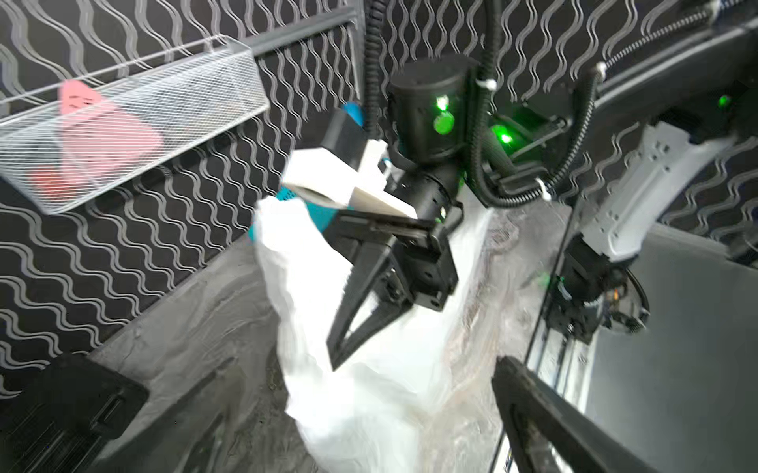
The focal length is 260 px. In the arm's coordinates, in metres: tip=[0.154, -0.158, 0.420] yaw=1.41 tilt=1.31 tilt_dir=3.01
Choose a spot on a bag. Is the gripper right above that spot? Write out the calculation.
Bag: at (369, 402)
Going straight down, the gripper lands: below the image
Gap right in the image ≈ -0.013 m
Gap up in the image ≈ 0.020 m
Image right, in the arm's axes = (cos(yaw), sin(yaw)) = (cos(1.41), sin(1.41)) = (0.160, 0.987)
Image up, in the arm's axes = (-sin(yaw), cos(yaw)) = (-0.987, 0.160)
Move = gap right * image right + gap up * image up = -0.013 * (0.160, 0.987) + 0.020 * (-0.987, 0.160) = (-0.022, -0.010) m
Goal = tip + move = (0.154, -0.158) + (-0.022, -0.010) = (0.132, -0.168) m
Length of the move = sqrt((-0.022)^2 + (-0.010)^2) = 0.024 m
Lined up (within 0.02 m)? 0.024 >= 0.02, so no
